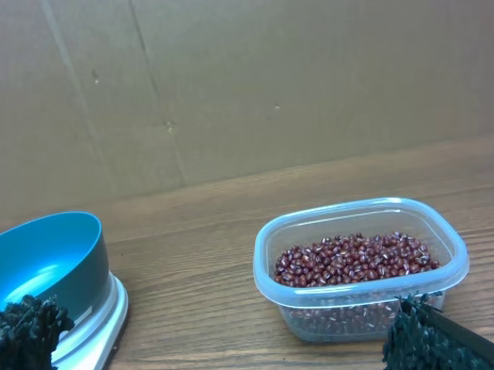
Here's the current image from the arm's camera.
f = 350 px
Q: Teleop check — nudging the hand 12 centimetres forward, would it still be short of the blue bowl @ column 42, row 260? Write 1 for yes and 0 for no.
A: 1
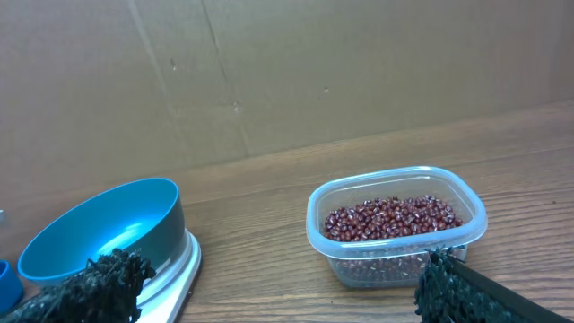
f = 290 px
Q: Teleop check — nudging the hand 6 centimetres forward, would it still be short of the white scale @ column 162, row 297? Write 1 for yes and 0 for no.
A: 1
